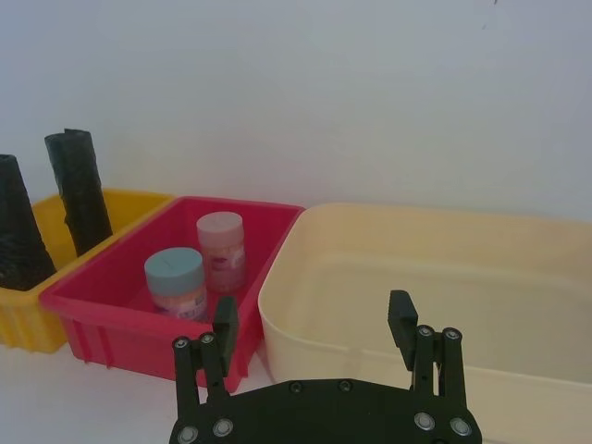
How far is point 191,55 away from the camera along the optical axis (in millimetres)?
484

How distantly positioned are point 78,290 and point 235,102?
0.31m

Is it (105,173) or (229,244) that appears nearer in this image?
(229,244)

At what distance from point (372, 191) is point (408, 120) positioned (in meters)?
0.11

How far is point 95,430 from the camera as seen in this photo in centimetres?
27.2

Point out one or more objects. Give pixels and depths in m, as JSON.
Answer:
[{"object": "cream bin", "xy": [435, 232], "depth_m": 0.448}]

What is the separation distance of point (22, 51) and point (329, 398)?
67.2 centimetres

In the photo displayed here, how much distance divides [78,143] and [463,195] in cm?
47.7

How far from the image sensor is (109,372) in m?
0.31

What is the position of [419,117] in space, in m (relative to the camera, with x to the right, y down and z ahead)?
(0.150, -0.130, 0.448)

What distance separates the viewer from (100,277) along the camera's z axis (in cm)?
35.0

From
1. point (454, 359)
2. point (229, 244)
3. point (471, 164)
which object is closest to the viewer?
point (454, 359)

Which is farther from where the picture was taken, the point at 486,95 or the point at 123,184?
the point at 123,184

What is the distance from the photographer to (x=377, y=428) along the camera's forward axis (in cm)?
10.1

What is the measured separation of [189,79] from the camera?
49.9 centimetres

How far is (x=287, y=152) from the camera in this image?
51.2cm

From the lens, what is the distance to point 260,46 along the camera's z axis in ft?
1.50

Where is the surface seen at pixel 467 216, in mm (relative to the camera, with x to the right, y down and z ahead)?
(206, -6, 439)
